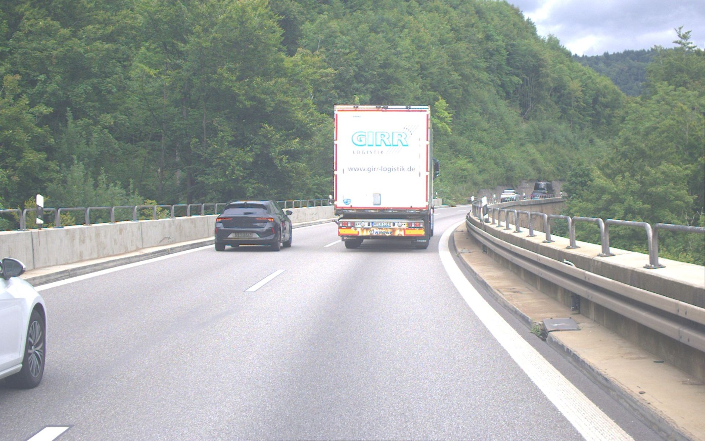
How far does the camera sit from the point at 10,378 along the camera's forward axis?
893cm

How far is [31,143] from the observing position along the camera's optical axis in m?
57.5

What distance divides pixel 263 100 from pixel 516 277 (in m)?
50.0

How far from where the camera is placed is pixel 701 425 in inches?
310

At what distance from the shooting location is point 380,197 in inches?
1294

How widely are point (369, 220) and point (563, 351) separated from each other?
2063 centimetres

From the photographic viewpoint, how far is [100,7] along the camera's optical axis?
220 feet

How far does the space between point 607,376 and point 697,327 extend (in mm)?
1181

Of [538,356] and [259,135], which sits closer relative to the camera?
[538,356]

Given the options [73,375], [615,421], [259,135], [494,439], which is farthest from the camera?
[259,135]

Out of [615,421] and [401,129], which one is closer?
[615,421]

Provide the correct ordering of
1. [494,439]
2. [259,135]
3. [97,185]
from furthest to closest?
[259,135]
[97,185]
[494,439]

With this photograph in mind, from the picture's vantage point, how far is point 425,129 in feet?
107

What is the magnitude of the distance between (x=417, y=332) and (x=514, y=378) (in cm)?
380

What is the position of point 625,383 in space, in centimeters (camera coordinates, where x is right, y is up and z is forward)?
(210, -126, 958)

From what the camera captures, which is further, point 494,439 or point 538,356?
point 538,356

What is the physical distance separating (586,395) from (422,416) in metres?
1.68

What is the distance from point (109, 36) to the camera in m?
64.9

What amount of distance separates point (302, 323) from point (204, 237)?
81.1 ft

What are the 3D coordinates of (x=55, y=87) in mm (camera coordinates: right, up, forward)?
(-14380, 6223, 61389)

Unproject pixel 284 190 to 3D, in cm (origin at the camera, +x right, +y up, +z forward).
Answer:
(-388, 147, 7412)

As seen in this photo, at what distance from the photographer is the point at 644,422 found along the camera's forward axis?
8.61m

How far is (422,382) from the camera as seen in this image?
10.4 m
